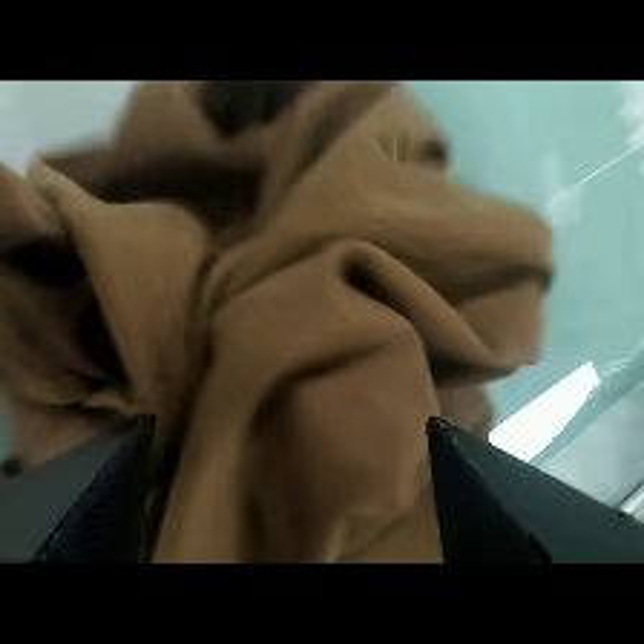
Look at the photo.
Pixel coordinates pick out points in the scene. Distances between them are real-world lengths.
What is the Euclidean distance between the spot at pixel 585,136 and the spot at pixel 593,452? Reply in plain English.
I'd say 7.7 inches.

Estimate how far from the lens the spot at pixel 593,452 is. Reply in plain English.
Roughly 16.5 inches from the viewpoint.

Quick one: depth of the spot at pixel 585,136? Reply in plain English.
Roughly 17.0 inches.

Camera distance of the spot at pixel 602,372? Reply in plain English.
Roughly 16.7 inches.

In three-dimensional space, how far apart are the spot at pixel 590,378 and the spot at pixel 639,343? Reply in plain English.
1.9 inches

